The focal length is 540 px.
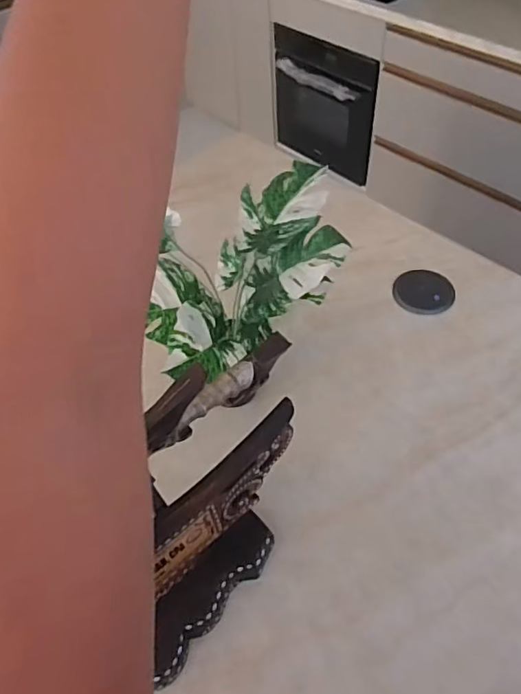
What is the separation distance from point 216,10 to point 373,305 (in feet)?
6.88

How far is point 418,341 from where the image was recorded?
96.8cm

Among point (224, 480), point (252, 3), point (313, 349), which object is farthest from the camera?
point (252, 3)

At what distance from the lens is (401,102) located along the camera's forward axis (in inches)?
80.91

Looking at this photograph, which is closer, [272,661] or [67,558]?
[67,558]

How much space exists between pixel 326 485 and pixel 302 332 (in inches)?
12.30

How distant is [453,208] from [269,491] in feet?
5.22

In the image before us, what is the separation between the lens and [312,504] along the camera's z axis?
0.78 metres

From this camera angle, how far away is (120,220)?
17.8 cm

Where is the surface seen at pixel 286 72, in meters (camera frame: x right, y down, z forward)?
(0.112, -1.197, 2.365)

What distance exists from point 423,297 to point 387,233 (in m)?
0.20

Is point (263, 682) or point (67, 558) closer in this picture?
point (67, 558)

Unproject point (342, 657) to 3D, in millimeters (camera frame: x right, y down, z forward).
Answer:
(101, 383, 668)

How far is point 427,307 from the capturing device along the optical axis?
101.0 centimetres

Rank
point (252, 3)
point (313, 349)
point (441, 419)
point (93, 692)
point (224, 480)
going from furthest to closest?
point (252, 3) > point (313, 349) > point (441, 419) > point (224, 480) > point (93, 692)

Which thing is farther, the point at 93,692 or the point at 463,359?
the point at 463,359

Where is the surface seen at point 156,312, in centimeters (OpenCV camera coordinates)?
(-12.8, -4.2, 66.9)

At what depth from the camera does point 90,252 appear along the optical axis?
0.17 meters

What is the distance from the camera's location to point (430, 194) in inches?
81.25

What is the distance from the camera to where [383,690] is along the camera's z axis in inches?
25.28

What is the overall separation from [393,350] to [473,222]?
124.4 cm

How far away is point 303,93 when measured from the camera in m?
2.39

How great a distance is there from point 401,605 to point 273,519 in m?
0.20
